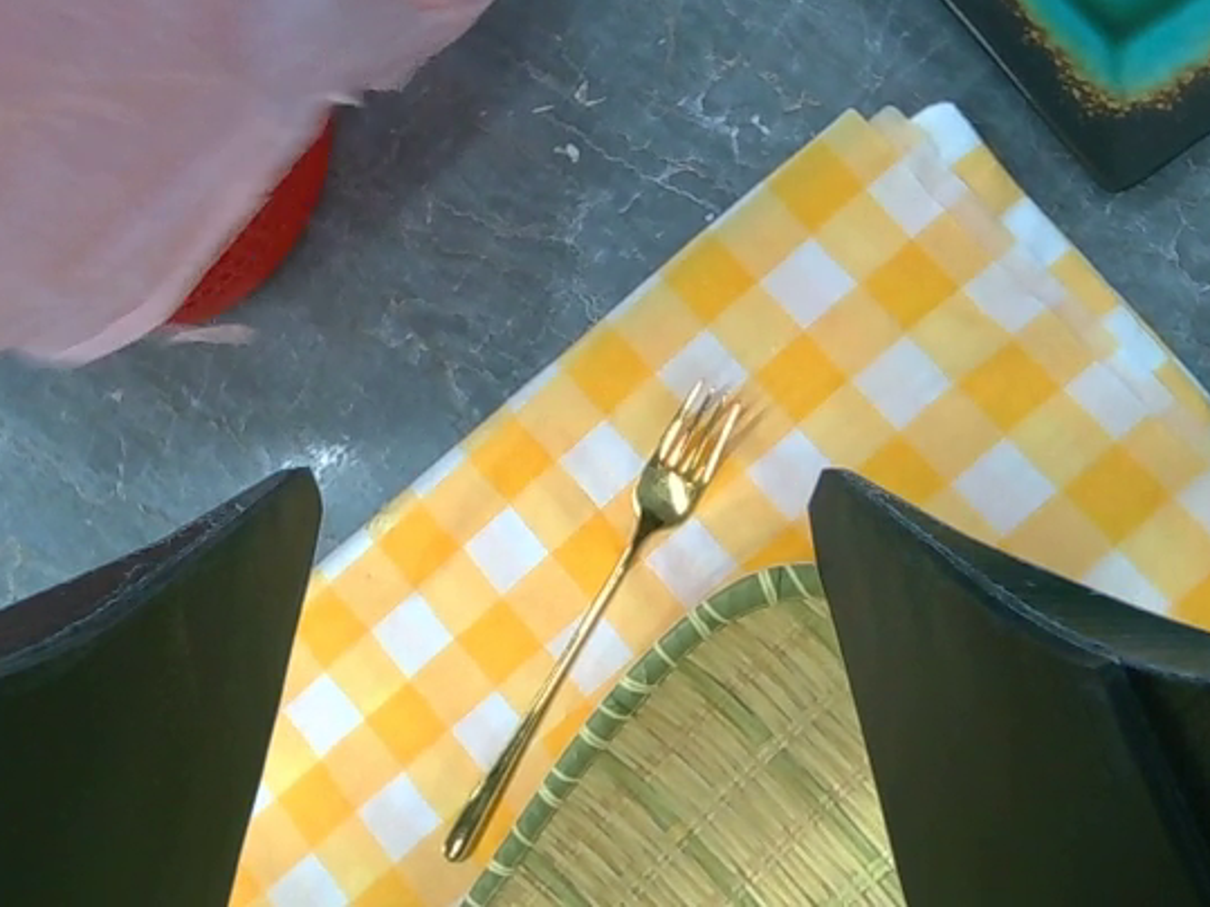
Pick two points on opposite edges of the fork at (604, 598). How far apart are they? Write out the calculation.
Physical size ≈ 21.3 cm
Opposite edges: (450, 861), (724, 394)
Apparent size = √((724 - 450)² + (861 - 394)²) = 541 px
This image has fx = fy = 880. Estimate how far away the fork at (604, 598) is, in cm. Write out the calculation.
Distance from the camera = focal length · physical size / apparent size = 880 · 21.3 / 541 = 34.6 cm
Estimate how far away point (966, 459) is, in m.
0.314
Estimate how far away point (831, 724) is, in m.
0.311
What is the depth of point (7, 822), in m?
0.069
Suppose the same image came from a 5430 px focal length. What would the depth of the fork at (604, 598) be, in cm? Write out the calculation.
Distance from the camera = focal length · physical size / apparent size = 5430 · 21.3 / 541 = 213.8 cm
